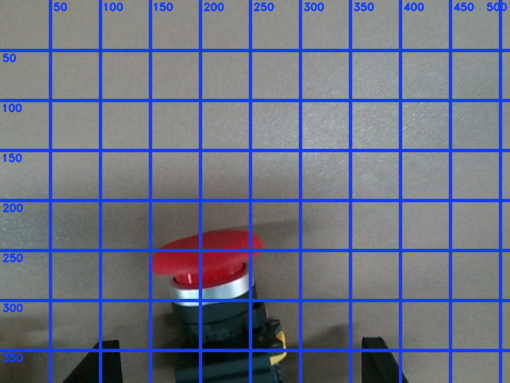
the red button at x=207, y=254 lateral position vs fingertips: 1.0 cm left.
